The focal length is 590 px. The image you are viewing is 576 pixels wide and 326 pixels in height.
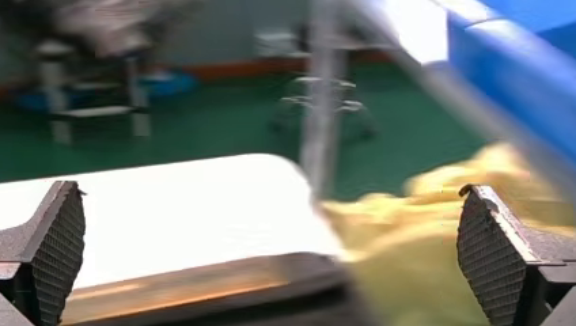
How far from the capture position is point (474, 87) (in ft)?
1.389

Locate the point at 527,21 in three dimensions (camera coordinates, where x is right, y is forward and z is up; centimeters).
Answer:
(19.1, 49.2, 11.4)

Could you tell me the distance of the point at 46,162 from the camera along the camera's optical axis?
2173mm

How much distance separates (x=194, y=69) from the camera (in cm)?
281.0

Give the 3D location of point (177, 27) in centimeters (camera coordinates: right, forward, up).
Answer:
(-47.2, 248.1, 57.1)

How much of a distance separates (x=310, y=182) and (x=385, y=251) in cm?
14.2

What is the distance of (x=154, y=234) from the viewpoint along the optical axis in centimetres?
67.4

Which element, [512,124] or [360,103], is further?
[360,103]

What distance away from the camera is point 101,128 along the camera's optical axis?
2.402 meters

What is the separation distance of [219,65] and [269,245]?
88.37 inches

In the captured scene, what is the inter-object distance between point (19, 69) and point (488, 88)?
2462 millimetres

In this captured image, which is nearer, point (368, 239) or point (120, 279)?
point (120, 279)

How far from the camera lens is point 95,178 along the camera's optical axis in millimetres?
749

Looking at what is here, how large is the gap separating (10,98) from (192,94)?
80.2cm

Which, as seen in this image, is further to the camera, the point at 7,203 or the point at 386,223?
the point at 386,223

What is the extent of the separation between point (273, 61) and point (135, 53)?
0.852 meters

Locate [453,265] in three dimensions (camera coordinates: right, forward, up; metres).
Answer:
(0.182, 0.674, -0.114)

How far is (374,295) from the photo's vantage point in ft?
2.262

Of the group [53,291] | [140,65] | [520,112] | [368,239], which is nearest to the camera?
[53,291]

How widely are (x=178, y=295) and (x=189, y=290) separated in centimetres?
1.3

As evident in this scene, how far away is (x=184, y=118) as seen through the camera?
2528mm

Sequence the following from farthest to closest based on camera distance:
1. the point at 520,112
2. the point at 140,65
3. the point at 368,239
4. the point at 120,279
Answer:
the point at 140,65, the point at 368,239, the point at 120,279, the point at 520,112

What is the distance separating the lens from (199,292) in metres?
0.594
